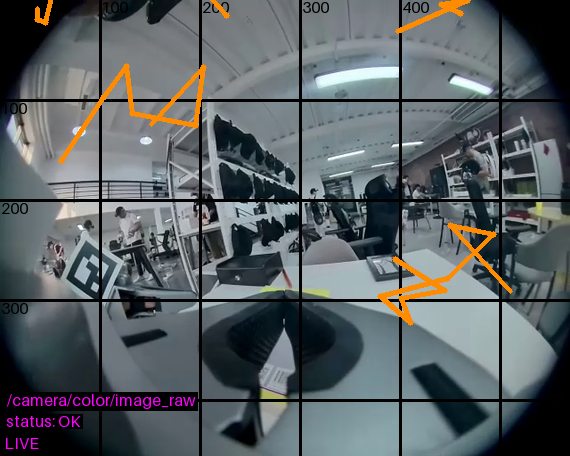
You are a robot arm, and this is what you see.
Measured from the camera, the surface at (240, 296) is 38 cm away.
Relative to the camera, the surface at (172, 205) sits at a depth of 94 cm.
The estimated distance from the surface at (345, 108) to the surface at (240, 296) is 333 cm.
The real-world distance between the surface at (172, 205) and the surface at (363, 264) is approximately 136 cm.
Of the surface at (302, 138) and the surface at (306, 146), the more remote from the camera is the surface at (306, 146).
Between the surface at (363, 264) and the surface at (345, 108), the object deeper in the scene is the surface at (345, 108).
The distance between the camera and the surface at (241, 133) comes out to 96 cm.
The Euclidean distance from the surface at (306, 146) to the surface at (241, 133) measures 311 cm.
